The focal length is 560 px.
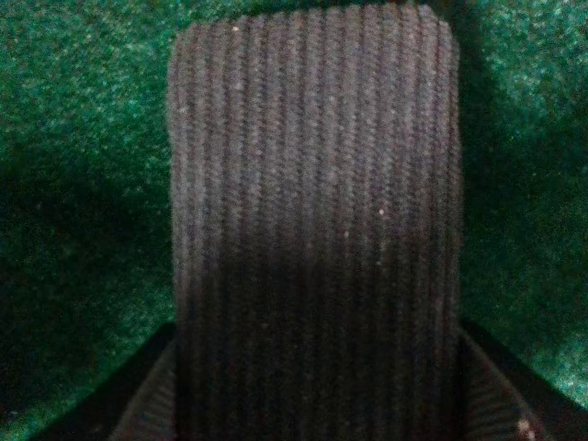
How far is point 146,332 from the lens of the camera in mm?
147

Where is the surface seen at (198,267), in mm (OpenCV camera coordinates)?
(-17, 9, 101)

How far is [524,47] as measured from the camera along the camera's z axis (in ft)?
0.399

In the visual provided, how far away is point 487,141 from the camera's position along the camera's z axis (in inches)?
5.05

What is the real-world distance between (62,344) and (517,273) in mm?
119

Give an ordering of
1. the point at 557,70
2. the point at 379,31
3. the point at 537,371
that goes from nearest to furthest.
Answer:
1. the point at 379,31
2. the point at 557,70
3. the point at 537,371

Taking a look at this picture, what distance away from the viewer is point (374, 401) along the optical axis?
10.1 cm

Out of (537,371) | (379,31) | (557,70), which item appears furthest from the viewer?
(537,371)

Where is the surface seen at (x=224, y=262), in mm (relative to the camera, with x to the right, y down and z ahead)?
(-12, 8, 101)

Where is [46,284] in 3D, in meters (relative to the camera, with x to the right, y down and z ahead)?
(-0.063, 0.017, 0.144)

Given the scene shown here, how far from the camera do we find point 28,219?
139 millimetres

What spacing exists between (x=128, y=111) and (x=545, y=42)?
0.307 ft

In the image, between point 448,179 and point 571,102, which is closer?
point 448,179

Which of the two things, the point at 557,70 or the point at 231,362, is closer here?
the point at 231,362

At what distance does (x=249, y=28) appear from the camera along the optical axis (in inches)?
3.94

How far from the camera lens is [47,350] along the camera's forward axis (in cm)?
15.1

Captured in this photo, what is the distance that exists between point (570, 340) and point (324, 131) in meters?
0.090

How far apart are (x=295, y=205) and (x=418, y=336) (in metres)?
0.032

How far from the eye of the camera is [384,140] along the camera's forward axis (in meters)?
0.099

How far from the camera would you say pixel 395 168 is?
9.9cm

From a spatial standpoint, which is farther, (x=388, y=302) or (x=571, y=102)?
(x=571, y=102)

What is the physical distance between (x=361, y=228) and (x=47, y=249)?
0.277ft

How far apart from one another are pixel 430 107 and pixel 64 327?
4.27 inches
